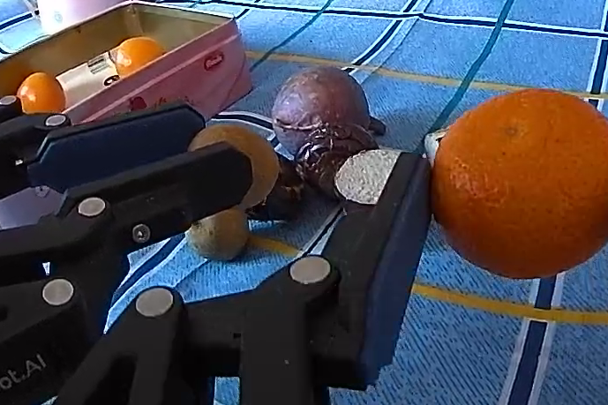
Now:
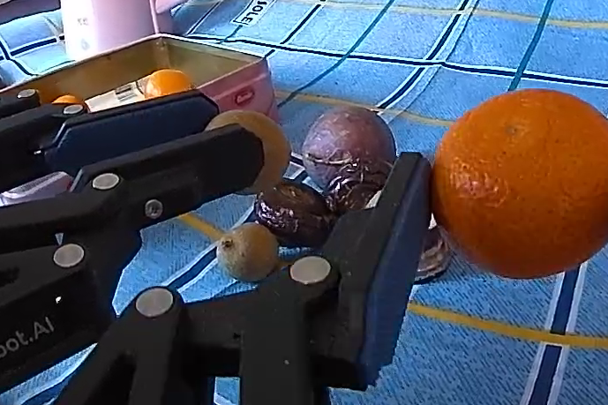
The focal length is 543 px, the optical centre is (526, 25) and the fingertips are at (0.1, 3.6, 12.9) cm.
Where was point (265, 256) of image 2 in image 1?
[234, 230]
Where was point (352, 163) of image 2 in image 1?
[322, 128]
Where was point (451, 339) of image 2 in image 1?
[429, 316]
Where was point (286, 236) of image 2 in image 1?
[256, 210]
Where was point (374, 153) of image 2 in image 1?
[345, 116]
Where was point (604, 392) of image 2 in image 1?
[594, 373]
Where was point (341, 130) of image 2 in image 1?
[309, 92]
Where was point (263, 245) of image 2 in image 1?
[232, 222]
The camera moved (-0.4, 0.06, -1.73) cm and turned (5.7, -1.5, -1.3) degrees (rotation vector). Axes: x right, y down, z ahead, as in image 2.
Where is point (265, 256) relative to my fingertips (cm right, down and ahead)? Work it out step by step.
In image 1: (234, 230)
Lens distortion: too large to triangulate
Depth by eye ≈ 18.8 cm
Right of the camera ≈ -10.6 cm
Down from the camera ≈ 9.4 cm
Offset = (right, down, depth) - fingertips = (-10.6, 9.4, 18.8) - (0.1, 3.6, 12.9) = (-10.7, 5.8, 5.9) cm
Between the fingers? no
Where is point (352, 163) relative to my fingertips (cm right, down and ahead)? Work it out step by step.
In image 1: (322, 128)
Lens distortion: too large to triangulate
Depth by eye ≈ 23.5 cm
Right of the camera ≈ -8.0 cm
Down from the camera ≈ 6.4 cm
Offset = (right, down, depth) - fingertips = (-8.0, 6.4, 23.5) - (0.1, 3.6, 12.9) = (-8.1, 2.8, 10.6) cm
Between the fingers? no
